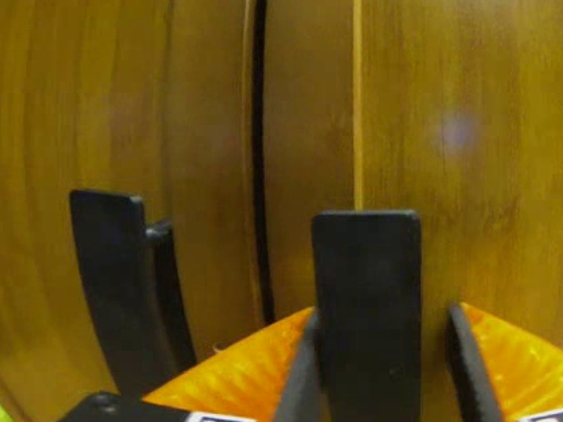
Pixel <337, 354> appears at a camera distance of 12.7 cm.
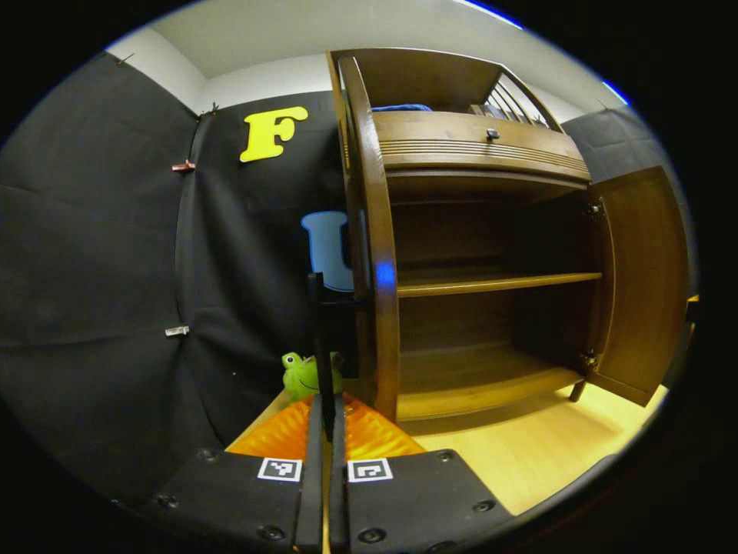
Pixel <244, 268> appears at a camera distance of 79.5 cm.
